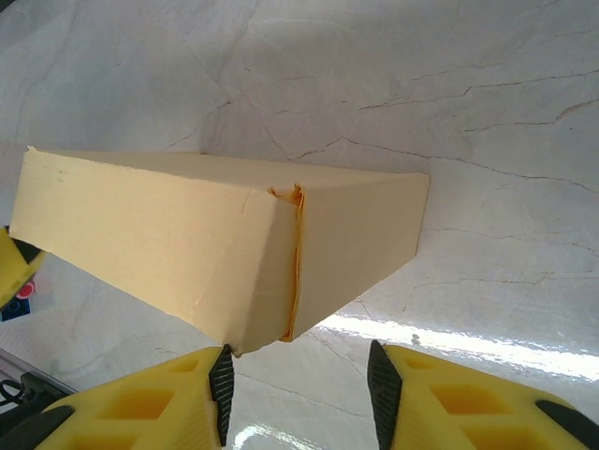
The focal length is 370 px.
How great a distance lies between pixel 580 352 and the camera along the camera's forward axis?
14.3 cm

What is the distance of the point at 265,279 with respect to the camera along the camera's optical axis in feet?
0.28

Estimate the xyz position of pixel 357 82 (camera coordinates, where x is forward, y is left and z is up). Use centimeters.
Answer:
(17.9, -3.0, 7.0)

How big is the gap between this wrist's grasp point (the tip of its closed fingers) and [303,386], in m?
0.15

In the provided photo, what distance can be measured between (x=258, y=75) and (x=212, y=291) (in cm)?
15.8

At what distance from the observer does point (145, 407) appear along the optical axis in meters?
0.07

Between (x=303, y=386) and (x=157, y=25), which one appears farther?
(x=157, y=25)

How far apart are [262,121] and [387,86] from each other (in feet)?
0.25

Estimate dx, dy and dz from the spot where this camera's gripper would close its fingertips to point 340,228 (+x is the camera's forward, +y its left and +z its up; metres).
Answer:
(0.010, -0.011, 0.034)

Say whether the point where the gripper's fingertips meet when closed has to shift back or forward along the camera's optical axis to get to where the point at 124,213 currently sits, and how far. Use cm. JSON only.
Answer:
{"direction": "forward", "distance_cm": 2.4}

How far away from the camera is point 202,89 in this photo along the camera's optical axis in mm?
240

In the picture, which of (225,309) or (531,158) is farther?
(531,158)

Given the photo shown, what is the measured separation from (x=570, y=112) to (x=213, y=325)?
0.14m

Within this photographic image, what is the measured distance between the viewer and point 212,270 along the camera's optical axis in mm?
93

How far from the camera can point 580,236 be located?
0.451 ft

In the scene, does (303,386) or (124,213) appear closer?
(124,213)

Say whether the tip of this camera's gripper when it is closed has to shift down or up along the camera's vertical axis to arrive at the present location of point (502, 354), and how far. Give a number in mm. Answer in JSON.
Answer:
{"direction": "down", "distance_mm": 21}

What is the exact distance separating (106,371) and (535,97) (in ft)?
1.44

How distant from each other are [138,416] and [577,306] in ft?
0.52

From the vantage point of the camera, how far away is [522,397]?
0.206ft

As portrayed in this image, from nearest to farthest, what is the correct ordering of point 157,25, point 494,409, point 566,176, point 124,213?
point 494,409 < point 124,213 < point 566,176 < point 157,25

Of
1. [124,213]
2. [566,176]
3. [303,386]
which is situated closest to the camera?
[124,213]

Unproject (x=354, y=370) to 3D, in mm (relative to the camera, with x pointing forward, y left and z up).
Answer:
(206, -33, -81)

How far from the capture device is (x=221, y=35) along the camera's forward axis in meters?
0.22

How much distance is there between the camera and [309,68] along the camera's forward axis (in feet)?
0.63

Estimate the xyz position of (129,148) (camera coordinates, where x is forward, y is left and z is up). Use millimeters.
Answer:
(298, 135, 63)

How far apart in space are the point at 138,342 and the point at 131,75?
0.23 m
